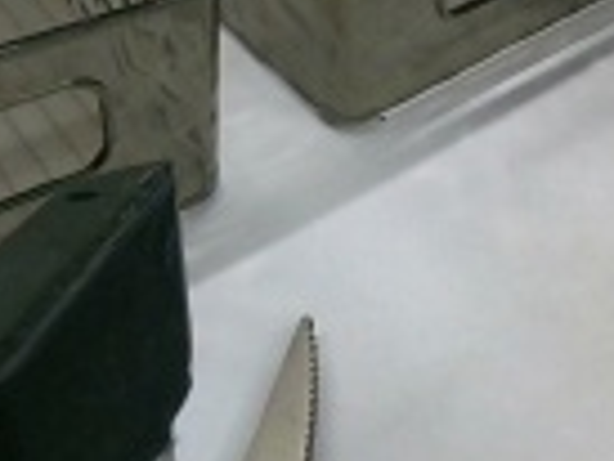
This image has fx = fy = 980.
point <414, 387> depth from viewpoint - 25.0 cm
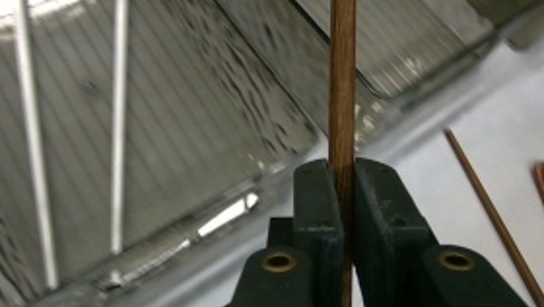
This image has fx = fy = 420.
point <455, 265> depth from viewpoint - 6.5 cm
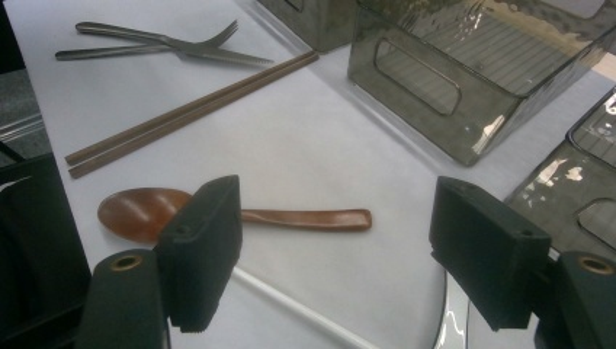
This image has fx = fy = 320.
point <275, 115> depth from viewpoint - 28.8 cm
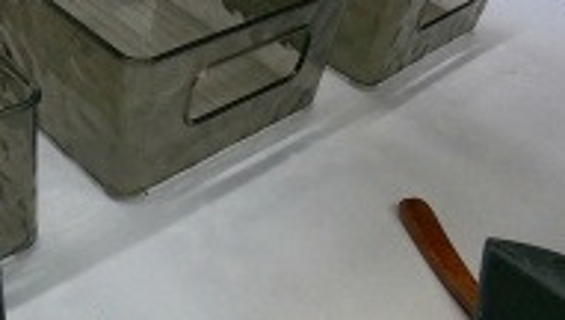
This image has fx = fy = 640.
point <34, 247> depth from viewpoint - 26.1 cm
